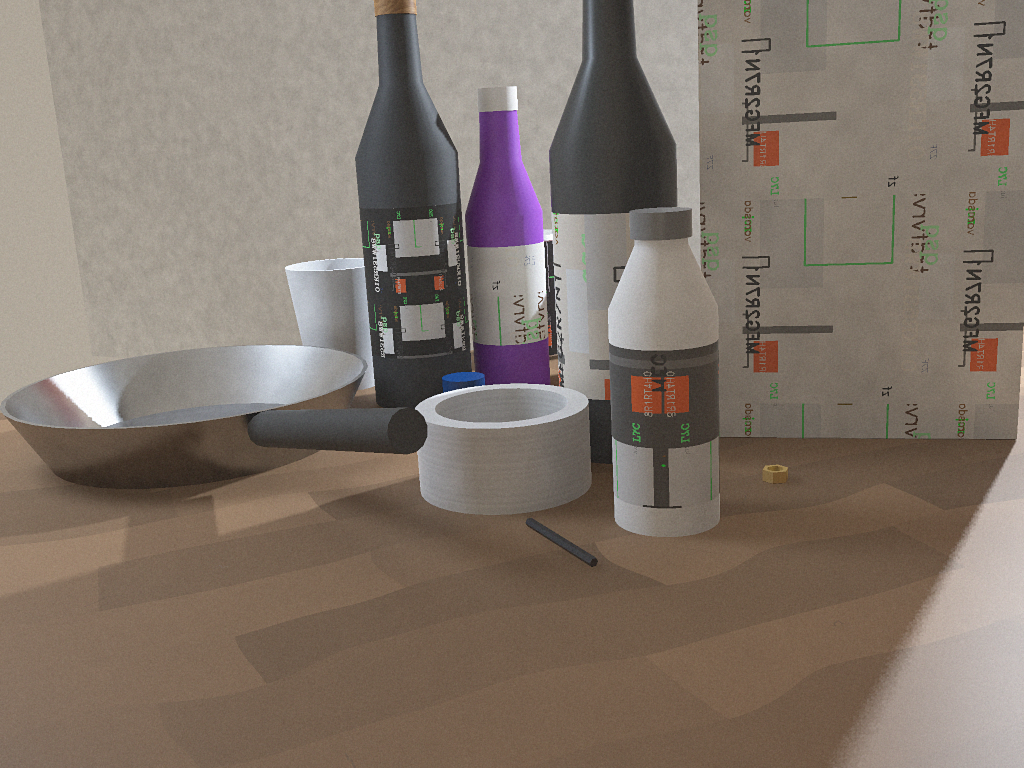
At what distance from the camera does the point at (650, 36) appear? Roughly is fine.
Answer:
about 395cm
From the camera's point of view, is the nut at (775, 474) or the bottle at (664, 383) farther away?
Answer:
the nut
I'd like the distance from the camera to the point at (577, 468). Roughly is fine.
Answer:
about 58cm
